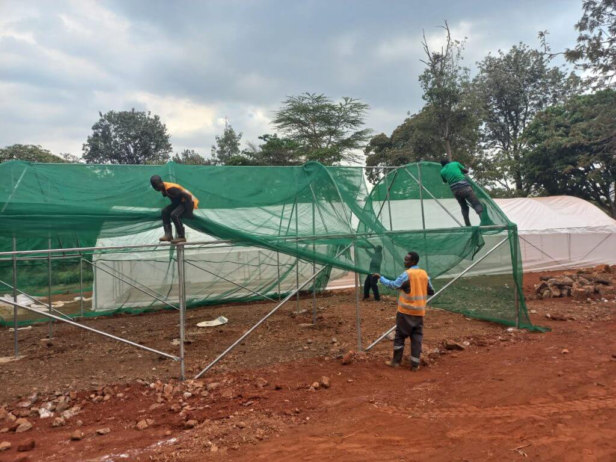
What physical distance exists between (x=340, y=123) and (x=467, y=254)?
16929 mm

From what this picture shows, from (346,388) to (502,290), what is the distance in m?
4.12

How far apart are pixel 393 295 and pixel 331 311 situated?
2224 mm

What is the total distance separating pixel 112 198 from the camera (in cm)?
572

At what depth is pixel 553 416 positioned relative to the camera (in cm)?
374

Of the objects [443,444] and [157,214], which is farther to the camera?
[157,214]

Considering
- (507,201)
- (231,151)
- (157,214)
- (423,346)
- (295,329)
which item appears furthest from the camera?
(231,151)

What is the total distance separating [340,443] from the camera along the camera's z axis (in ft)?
10.9

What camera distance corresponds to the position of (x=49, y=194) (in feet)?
18.1

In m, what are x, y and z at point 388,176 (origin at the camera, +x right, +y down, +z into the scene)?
(1.80, -1.21, 8.80)

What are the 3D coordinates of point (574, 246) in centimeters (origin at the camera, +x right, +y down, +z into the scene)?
(1013, 61, 1502)

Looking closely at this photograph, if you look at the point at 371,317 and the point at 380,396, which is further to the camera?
the point at 371,317

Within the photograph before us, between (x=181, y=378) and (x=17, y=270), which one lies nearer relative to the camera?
(x=181, y=378)

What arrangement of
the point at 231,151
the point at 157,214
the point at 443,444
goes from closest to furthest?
the point at 443,444
the point at 157,214
the point at 231,151

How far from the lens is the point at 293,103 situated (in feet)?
73.3

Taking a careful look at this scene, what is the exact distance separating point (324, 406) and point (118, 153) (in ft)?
83.6

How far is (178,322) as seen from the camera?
858 cm

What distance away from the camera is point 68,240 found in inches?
257

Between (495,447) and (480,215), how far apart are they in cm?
456

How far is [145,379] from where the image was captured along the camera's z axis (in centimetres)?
506

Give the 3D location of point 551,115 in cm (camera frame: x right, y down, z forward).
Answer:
(1156, -547, 1880)

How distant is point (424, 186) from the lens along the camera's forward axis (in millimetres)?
8109

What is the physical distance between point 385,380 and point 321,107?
19.3 meters
